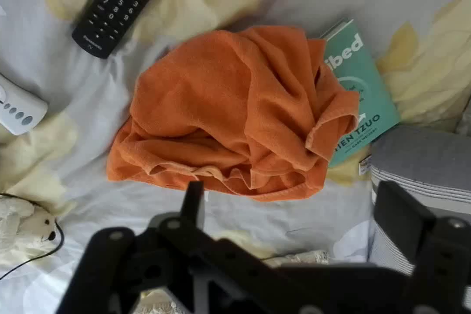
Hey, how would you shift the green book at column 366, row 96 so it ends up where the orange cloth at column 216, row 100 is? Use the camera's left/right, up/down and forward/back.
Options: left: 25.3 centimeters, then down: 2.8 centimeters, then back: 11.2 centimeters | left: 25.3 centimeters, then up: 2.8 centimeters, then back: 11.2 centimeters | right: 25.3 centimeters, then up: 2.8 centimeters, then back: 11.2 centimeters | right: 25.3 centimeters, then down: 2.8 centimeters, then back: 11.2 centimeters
left: 25.3 centimeters, then down: 2.8 centimeters, then back: 11.2 centimeters

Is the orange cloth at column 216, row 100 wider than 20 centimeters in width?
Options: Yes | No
Yes

